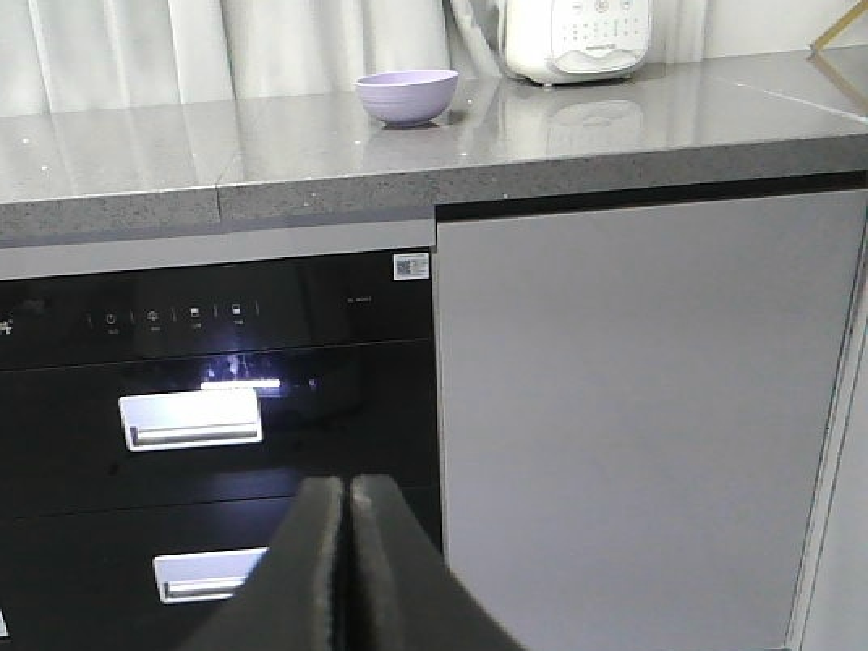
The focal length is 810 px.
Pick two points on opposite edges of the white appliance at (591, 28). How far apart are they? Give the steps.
True size ≈ 24.4 cm
Edges: (499, 28), (650, 28)
Apparent size = 650 − 499 = 151 px
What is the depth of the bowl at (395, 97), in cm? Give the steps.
True size ≈ 11.5 cm
Edges: (360, 97), (451, 97)
Apparent size = 451 − 360 = 91 px
Depth = focal length × true size / apparent size = 810 × 11.5 / 91 = 102.4 cm
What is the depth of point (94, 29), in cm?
140.3
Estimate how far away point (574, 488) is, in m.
1.025
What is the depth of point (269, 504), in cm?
103.6
